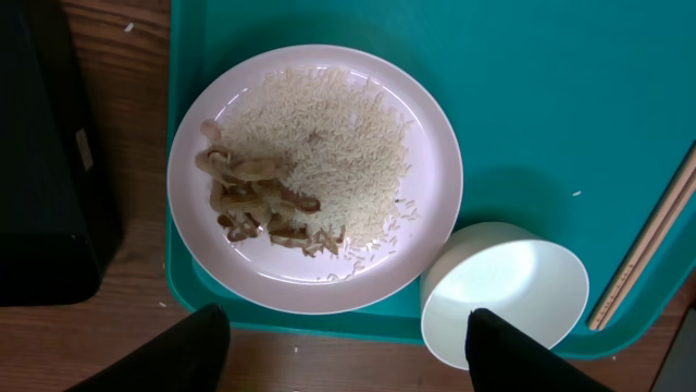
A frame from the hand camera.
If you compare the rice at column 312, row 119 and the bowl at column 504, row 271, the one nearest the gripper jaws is the rice.
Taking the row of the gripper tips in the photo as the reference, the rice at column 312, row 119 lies above it.
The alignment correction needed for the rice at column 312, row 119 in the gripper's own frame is 0.021 m left and 0.021 m up.
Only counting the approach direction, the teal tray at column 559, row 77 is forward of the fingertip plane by 0.168 m.
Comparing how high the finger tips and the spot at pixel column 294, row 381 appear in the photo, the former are higher.
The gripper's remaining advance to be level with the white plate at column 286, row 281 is 0.139 m.
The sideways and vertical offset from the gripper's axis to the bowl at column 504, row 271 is 0.126 m right and 0.107 m down.
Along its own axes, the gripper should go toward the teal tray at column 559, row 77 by 0.137 m right and 0.042 m up.
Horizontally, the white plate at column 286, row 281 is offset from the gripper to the left.
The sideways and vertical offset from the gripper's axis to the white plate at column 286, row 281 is 0.046 m left and 0.100 m down.
